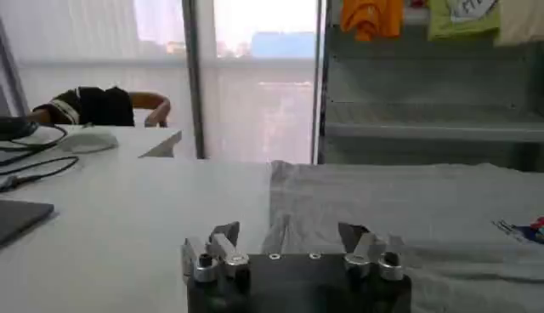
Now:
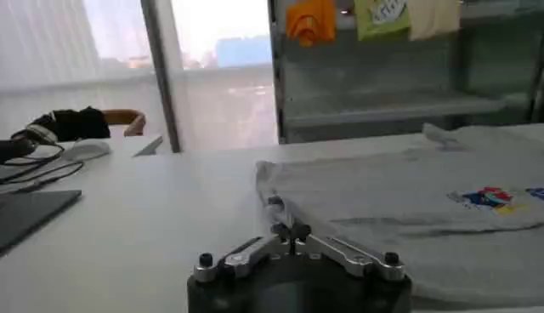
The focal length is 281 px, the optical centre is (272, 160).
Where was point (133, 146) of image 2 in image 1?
[143, 143]
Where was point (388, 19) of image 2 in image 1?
[470, 16]
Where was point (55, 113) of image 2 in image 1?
[80, 90]
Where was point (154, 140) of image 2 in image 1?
[171, 136]
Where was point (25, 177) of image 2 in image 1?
[6, 168]
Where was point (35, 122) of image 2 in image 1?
[58, 98]
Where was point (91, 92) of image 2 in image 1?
[120, 71]
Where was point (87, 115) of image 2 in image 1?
[112, 95]
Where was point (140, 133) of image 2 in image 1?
[163, 121]
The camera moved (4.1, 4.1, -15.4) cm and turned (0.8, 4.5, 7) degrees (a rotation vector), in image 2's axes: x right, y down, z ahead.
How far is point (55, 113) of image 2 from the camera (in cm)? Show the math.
Same point in image 1: (80, 90)
Lens distortion: small
With the camera's turn undone = (80, 90) rotated by (-0.8, -4.5, -7) degrees = (39, 117)
Shift in x = 39 - 55 = -16 px
Pixels from centre = 39 - 272 = -233 px
Depth = (focal length · move right - pixels from centre · move ahead) / shift = (281 · 4.1 - (-233) · (-15.4)) / (-16) = (1152.1 - 3588.2) / (-16) = -2436.1 / (-16) = 152.3 cm
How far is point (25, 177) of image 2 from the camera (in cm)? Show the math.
Same point in image 1: (6, 168)
Lens distortion: small
With the camera's turn undone = (6, 168) rotated by (-0.8, -4.5, -7) degrees = (-36, 209)
Shift in x = -36 - 25 = -61 px
Pixels from centre = -36 - 272 = -308 px
Depth = (focal length · move right - pixels from centre · move ahead) / shift = (281 · 4.1 - (-308) · (-15.4)) / (-61) = (1152.1 - 4743.2) / (-61) = -3591.1 / (-61) = 58.9 cm
